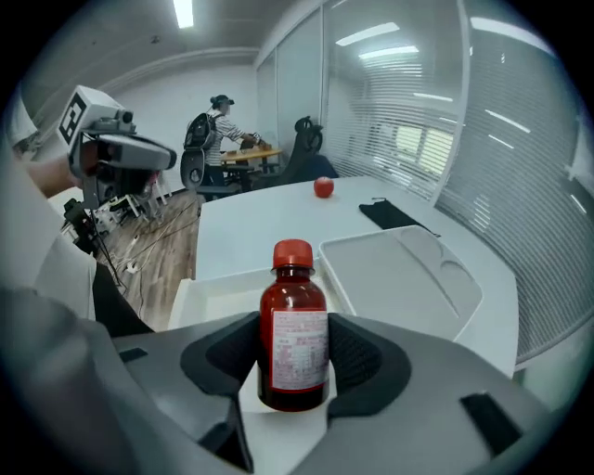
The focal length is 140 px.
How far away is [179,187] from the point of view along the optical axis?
8.053 ft

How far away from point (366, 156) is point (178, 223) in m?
2.308

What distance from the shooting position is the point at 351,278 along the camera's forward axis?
16.1 centimetres

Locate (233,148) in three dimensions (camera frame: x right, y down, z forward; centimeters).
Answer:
(-122.2, -178.3, 228.7)

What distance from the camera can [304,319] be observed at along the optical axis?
75 millimetres

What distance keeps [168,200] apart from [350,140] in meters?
3.443

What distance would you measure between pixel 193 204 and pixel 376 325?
8.923ft

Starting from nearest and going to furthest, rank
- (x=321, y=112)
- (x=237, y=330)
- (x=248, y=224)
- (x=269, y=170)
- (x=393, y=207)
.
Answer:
(x=237, y=330), (x=248, y=224), (x=393, y=207), (x=321, y=112), (x=269, y=170)

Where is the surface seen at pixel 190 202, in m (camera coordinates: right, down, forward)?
(-1.861, -0.677, 2.077)

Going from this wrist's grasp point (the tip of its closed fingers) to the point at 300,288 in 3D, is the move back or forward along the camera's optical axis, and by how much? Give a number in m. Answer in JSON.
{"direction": "back", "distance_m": 0.019}

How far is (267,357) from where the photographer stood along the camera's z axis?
0.235 feet

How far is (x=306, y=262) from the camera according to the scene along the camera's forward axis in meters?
0.098

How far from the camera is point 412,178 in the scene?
59.1 centimetres

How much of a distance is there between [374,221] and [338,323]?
0.400 metres

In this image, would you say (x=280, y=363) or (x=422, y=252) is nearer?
(x=280, y=363)

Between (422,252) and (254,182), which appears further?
(254,182)

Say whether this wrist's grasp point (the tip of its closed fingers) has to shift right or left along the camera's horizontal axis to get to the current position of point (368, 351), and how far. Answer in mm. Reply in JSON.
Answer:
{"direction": "right", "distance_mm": 40}

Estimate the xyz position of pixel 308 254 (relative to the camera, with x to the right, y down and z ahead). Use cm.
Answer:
(0.9, 1.0, 10.1)

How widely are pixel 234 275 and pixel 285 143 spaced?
1.920 meters

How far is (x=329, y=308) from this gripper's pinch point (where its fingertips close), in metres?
0.116

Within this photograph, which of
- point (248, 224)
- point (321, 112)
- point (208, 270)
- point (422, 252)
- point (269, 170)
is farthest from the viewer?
point (269, 170)

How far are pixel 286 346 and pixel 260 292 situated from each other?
0.530 feet

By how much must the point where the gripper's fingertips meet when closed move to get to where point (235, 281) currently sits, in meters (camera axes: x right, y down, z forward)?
(-0.089, 0.010, 0.098)

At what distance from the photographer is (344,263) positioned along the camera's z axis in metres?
0.179

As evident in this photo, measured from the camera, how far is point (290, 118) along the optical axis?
1.306 m

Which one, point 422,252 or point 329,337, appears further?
point 422,252

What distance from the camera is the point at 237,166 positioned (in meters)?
1.059
